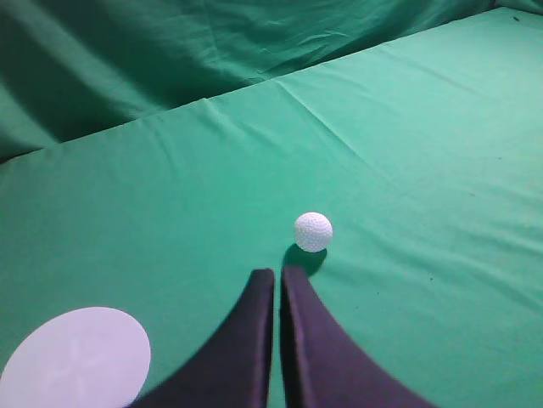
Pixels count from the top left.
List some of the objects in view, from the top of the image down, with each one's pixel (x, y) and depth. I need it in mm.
1. white ball: [313, 231], 407 mm
2. white plate: [95, 357], 362 mm

